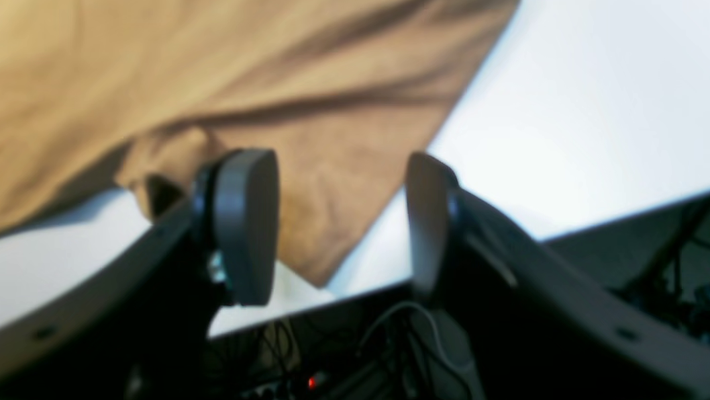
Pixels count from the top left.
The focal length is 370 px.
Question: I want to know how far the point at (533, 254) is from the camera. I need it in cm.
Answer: 7.2cm

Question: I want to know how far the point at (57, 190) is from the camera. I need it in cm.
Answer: 21.6cm

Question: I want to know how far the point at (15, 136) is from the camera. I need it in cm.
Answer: 24.5cm

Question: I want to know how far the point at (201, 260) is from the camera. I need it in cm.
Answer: 8.5cm

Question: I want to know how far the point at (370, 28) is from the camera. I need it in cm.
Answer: 16.0cm

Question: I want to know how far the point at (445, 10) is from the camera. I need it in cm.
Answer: 14.8cm

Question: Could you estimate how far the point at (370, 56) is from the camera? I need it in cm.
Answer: 15.6cm

